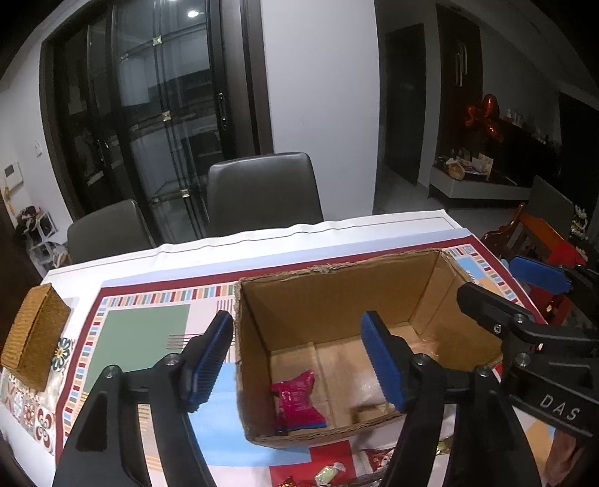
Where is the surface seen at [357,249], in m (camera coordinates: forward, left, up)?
(0.480, -0.130, 0.011)

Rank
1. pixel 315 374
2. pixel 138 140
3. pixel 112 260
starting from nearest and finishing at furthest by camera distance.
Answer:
pixel 315 374
pixel 112 260
pixel 138 140

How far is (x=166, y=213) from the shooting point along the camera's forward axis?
1.379 m

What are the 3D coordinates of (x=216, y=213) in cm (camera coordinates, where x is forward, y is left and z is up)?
(75.9, 27.7, 14.3)

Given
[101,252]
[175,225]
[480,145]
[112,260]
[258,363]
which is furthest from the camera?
[480,145]

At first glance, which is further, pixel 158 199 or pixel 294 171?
pixel 158 199

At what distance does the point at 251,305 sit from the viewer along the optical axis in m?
0.232

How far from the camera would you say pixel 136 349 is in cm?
30.3

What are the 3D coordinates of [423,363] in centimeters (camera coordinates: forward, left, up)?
(7.1, -4.8, -4.2)

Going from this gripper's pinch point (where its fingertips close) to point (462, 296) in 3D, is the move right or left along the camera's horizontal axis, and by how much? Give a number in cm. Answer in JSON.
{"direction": "right", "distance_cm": 9.3}

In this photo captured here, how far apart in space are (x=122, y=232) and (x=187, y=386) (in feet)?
2.385

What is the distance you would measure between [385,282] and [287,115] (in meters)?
1.064

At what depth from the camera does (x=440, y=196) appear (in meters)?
2.093

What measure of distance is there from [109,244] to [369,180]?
1.346 metres

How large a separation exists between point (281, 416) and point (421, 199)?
257.8 cm

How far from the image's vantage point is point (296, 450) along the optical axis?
0.636 ft

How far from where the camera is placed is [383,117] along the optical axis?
9.089 ft

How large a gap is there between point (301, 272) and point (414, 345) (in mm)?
176

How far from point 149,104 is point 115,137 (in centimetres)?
34.6

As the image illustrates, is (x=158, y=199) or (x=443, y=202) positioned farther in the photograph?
(x=443, y=202)

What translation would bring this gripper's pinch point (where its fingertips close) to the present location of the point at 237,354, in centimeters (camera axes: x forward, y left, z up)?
(2.1, 4.2, -3.7)

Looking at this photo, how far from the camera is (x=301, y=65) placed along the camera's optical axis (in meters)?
0.840

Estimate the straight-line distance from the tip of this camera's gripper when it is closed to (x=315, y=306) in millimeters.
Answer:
122

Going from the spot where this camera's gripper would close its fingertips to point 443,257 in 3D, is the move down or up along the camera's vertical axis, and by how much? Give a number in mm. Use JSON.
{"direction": "up", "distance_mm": 31}

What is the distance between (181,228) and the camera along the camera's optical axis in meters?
1.471

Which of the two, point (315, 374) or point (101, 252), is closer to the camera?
point (315, 374)

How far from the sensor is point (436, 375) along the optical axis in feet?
0.213
